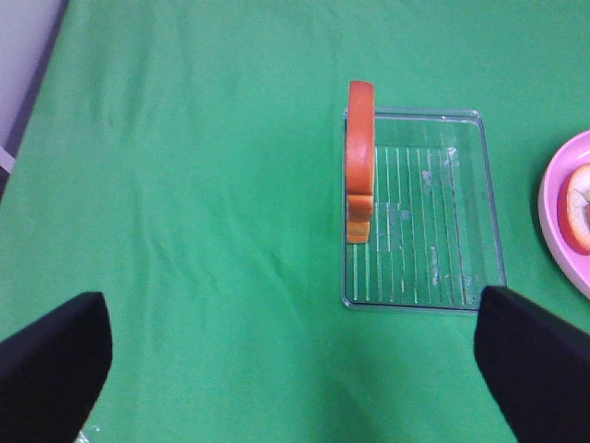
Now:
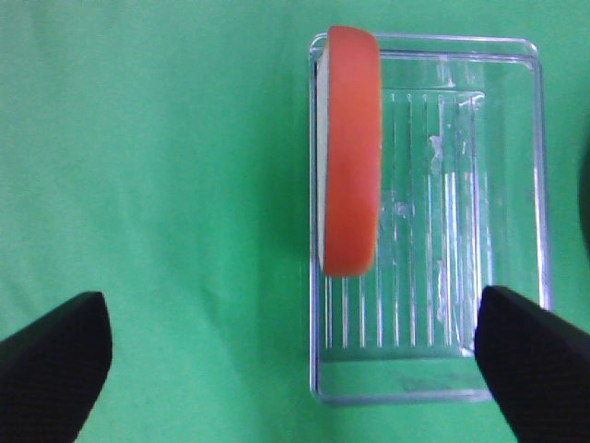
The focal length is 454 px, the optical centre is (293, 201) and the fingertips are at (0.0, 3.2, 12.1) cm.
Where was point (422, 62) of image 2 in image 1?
[412, 122]
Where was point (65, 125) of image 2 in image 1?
[198, 158]
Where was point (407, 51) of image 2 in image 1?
[403, 114]
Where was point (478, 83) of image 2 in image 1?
[450, 140]
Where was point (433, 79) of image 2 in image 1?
[422, 138]
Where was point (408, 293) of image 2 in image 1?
[412, 266]
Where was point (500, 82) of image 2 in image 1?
[462, 138]
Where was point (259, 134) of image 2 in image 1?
[312, 170]
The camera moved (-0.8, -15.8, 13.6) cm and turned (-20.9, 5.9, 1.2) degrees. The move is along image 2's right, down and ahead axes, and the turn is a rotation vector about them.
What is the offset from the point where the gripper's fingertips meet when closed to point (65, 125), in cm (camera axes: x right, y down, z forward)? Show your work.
Same point in image 1: (198, 158)
Lens distortion: small
Without the rotation = (198, 158) rotated by (20.9, -5.9, -1.2) degrees = (131, -25)
Shift in y = -25 - 125 = -150 px
Pixels from centre = -25 - 201 = -226 px
Depth = (focal length * move down - pixels from centre * move ahead) / shift = (454 * (-15.8) - (-226) * 13.6) / (-150) = (-7173.2 - (-3073.6)) / (-150) = -4099.6 / (-150) = 27.3 cm
Right of the camera ≈ -13.5 cm
Down from the camera ≈ -4.5 cm
From the fingertips = (right, down, depth) - fingertips = (-13.5, -4.5, 27.3) - (0.0, 3.2, 12.1) = (-13.5, -7.7, 15.2) cm
Between the fingers? no
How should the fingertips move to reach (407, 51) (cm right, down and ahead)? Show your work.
Same point in image 1: (403, 114)
Lens distortion: small
Without the rotation = (403, 114) rotated by (20.9, -5.9, -1.2) degrees = (363, -78)
Shift in y = -78 - 51 = -129 px
Pixels from centre = -78 - 201 = -279 px
Depth = (focal length * move down - pixels from centre * move ahead) / shift = (454 * (-15.8) - (-279) * 13.6) / (-129) = (-7173.2 - (-3794.4)) / (-129) = -3378.8 / (-129) = 26.2 cm
Right of the camera = (x - centre x) * depth / focal length = (407 - 293) * 26.2 / 454 = 6.6 cm
Down from the camera = (y - centre y) * depth / focal length = (51 - 201) * 26.2 / 454 = -8.7 cm
From the fingertips = (right, down, depth) - fingertips = (6.6, -8.7, 26.2) - (0.0, 3.2, 12.1) = (6.6, -11.9, 14.1) cm
Between the fingers? no
